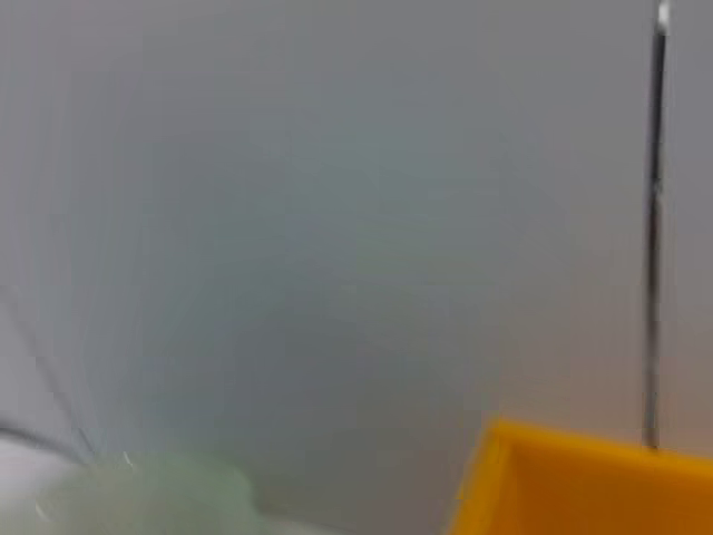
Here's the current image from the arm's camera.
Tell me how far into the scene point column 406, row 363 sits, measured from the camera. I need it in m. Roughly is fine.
0.34m
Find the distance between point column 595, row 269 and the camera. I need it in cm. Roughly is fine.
27cm
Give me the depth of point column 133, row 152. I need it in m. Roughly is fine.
0.33m
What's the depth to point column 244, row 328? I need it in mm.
374mm
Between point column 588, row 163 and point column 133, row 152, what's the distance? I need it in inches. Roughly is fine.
8in
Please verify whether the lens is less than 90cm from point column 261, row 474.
yes
